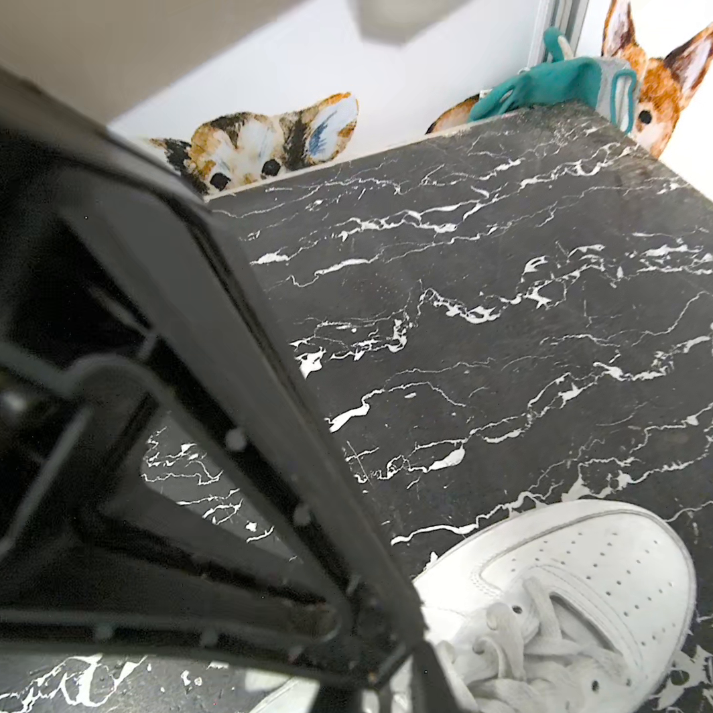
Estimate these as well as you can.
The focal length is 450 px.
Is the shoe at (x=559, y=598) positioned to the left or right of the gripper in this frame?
Right.
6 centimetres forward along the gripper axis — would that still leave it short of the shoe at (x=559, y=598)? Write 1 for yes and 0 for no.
1
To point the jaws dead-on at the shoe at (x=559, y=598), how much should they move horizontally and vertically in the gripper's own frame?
Right 7.2 centimetres, then down 6.5 centimetres.
